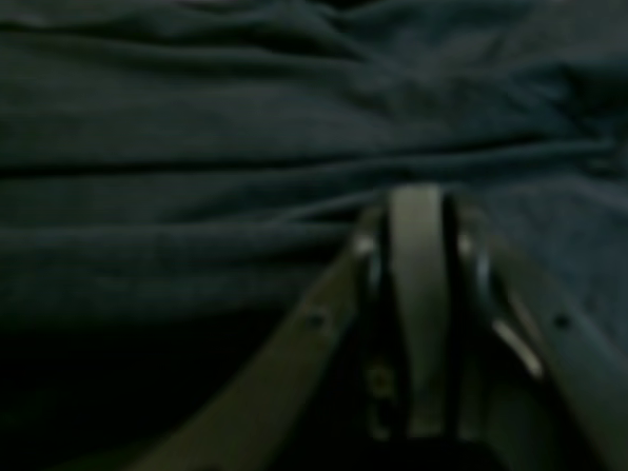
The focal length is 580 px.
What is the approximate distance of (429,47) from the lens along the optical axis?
0.953 ft

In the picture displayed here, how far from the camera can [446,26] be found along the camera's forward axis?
294 millimetres

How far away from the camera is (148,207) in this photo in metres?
0.268

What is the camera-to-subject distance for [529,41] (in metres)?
0.260

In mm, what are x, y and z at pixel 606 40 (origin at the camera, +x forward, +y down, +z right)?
(237, -86, 127)

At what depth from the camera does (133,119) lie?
0.955 ft

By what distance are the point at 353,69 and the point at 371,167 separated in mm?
60

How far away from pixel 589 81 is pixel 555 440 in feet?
0.703

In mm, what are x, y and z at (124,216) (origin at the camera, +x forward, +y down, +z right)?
(268, -7, -77)

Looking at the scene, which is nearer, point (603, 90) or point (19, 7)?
point (603, 90)

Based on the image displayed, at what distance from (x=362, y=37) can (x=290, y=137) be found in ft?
0.233

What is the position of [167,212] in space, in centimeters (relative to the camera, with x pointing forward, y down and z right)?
(26.4, -0.9, -5.9)

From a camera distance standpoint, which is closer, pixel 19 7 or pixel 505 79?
pixel 505 79

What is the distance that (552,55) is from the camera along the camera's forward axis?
239 mm

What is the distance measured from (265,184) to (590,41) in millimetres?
156

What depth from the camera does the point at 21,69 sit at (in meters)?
0.323

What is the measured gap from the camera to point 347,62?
0.291 metres

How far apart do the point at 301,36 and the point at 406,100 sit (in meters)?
0.071

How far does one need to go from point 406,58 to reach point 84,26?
16.3cm

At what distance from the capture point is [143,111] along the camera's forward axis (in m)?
0.293
